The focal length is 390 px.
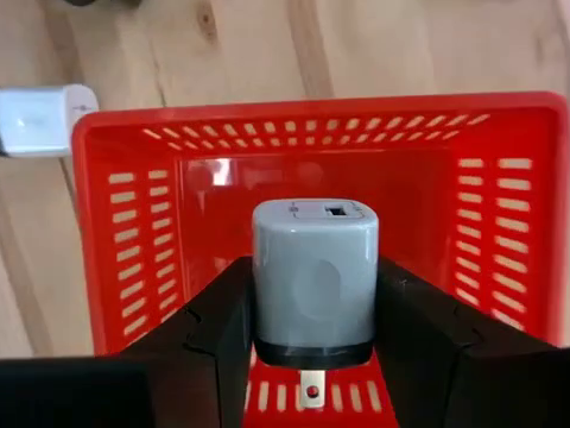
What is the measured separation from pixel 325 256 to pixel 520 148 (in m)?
0.090

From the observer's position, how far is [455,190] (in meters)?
0.169

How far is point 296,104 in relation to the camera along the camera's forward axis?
0.115 meters

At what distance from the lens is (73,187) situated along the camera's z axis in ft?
0.604

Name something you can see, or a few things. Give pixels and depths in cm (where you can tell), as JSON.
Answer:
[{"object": "white plug block", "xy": [32, 119], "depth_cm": 15.2}, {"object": "small grey-white charger block", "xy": [315, 279], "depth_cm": 8.2}, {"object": "red mesh bin", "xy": [316, 109]}]

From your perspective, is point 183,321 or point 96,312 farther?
point 96,312

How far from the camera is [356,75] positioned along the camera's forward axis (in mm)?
171

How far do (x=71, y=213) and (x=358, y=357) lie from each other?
0.525 feet

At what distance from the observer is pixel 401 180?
172 millimetres

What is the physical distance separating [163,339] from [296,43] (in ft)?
0.481

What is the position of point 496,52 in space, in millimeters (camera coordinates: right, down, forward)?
(93, -70, 167)

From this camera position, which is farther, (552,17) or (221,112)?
(552,17)

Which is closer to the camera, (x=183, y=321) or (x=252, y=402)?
(x=183, y=321)

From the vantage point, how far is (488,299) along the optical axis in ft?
0.488

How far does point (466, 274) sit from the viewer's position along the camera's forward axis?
0.542 feet

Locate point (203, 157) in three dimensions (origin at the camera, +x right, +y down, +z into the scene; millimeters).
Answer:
(-36, -25, 171)

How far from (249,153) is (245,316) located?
0.337 feet

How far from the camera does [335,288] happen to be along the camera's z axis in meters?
0.083
